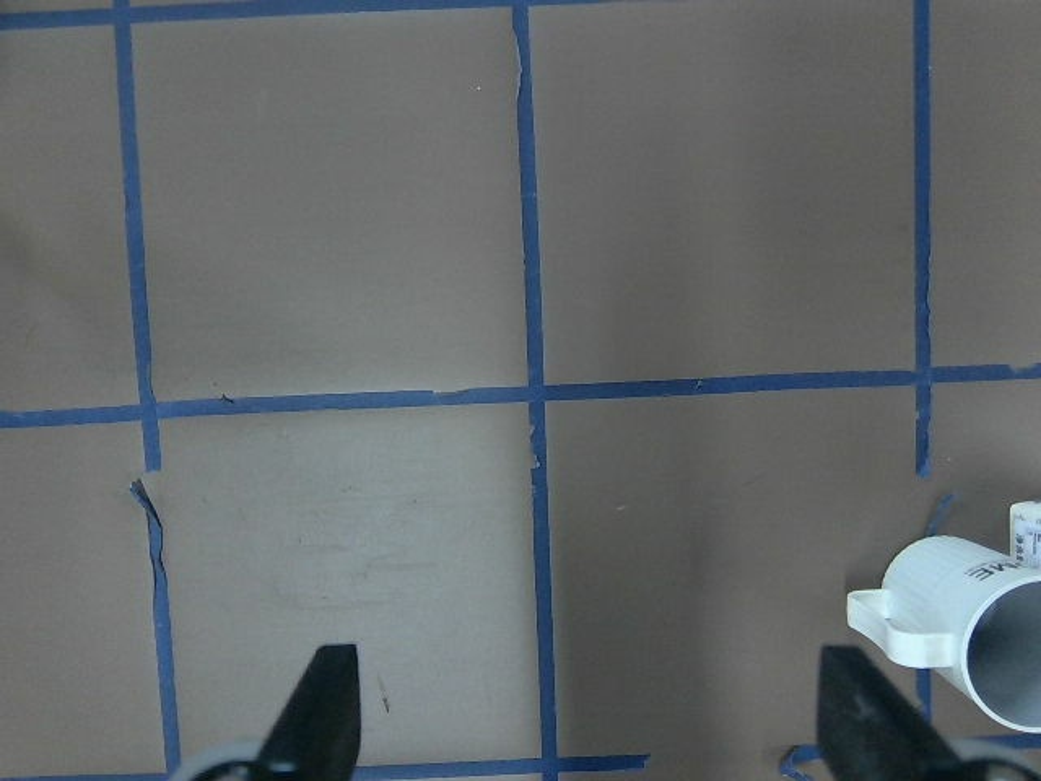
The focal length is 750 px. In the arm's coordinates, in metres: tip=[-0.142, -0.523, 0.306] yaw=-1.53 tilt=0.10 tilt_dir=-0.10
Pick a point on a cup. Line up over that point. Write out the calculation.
Cup: pixel (955, 606)
Going straight down, the gripper lands at: (542, 477)
Gap right in the image ≈ 0.215 m
Gap up in the image ≈ -0.064 m
Image right, in the arm's axes = (cos(yaw), sin(yaw)) = (cos(-1.53), sin(-1.53)) = (0.041, -0.999)
Image up, in the arm's axes = (-sin(yaw), cos(yaw)) = (0.999, 0.041)
Move = gap right × image right + gap up × image up = 0.215 × (0.041, -0.999) + (-0.064) × (0.999, 0.041) = (-0.055, -0.217) m
Goal = tip + move = (-0.142, -0.523) + (-0.055, -0.217) = (-0.197, -0.740) m
Distance to move = √((-0.055)² + (-0.217)²) = 0.224 m
Already lined up (within 0.02 m)? 0.224 ≥ 0.02, so no
